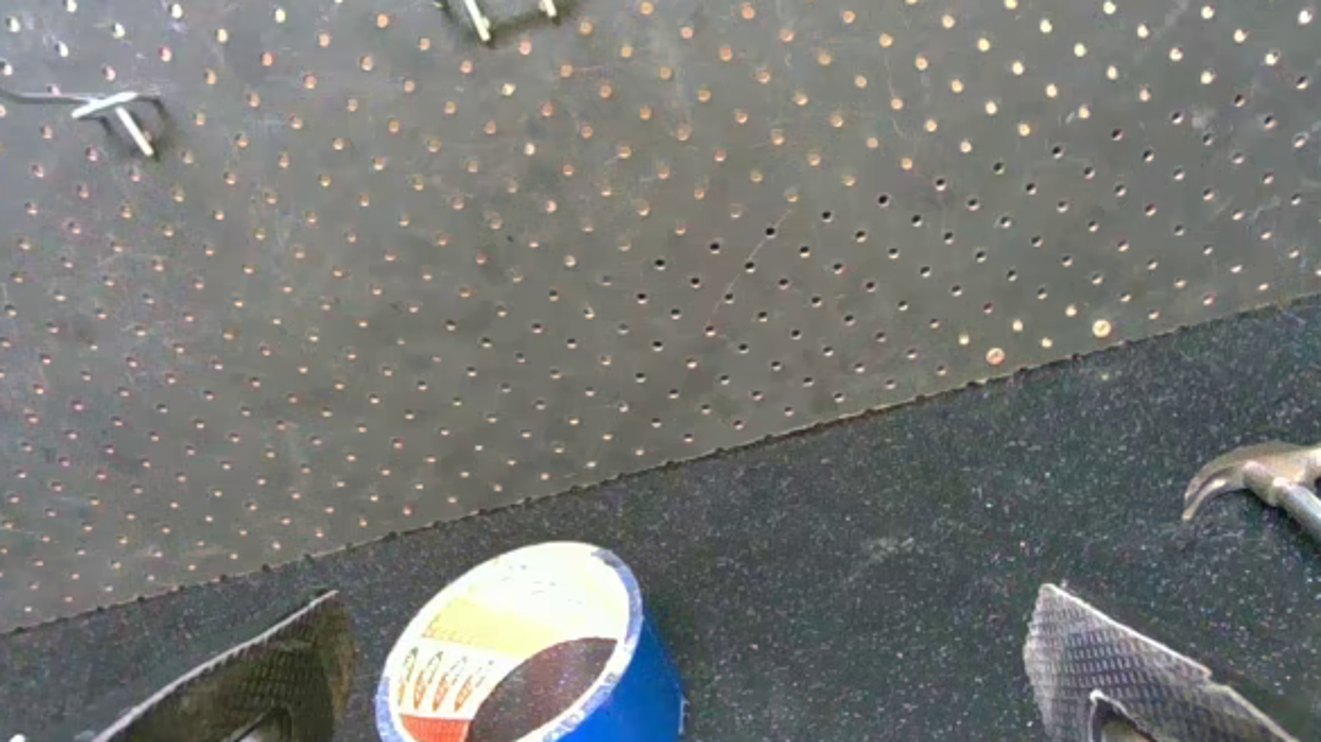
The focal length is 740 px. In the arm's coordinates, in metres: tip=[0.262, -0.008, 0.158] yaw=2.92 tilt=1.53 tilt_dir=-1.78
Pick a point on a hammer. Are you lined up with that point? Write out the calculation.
Hammer: at (1274, 469)
Spot straight below the gripper: below the picture
Offset right in the picture ~ 0.169 m
Offset up in the picture ~ 0.133 m
Picture right, in the arm's axes = (cos(yaw), sin(yaw)) = (cos(2.92), sin(2.92)) = (-0.976, 0.220)
Picture up, in the arm's axes = (-sin(yaw), cos(yaw)) = (-0.220, -0.976)
Move = offset right * picture right + offset up * picture up = 0.169 * (-0.976, 0.220) + 0.133 * (-0.220, -0.976) = (-0.194, -0.093) m
Target = tip + move = (0.262, -0.008) + (-0.194, -0.093) = (0.068, -0.101) m
Length of the move = sqrt((-0.194)**2 + (-0.093)**2) = 0.215 m
Lined up (within 0.02 m)? 0.215 >= 0.02, so no
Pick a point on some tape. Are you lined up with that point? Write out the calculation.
Tape: at (530, 684)
Spot straight below the gripper: below the picture
Offset right in the picture ~ -0.110 m
Offset up in the picture ~ 0.114 m
Picture right, in the arm's axes = (cos(yaw), sin(yaw)) = (cos(2.92), sin(2.92)) = (-0.976, 0.220)
Picture up, in the arm's axes = (-sin(yaw), cos(yaw)) = (-0.220, -0.976)
Move = offset right * picture right + offset up * picture up = -0.110 * (-0.976, 0.220) + 0.114 * (-0.220, -0.976) = (0.082, -0.135) m
Target = tip + move = (0.262, -0.008) + (0.082, -0.135) = (0.344, -0.143) m
Length of the move = sqrt(0.082**2 + (-0.135)**2) = 0.158 m
Lined up (within 0.02 m)? 0.158 >= 0.02, so no
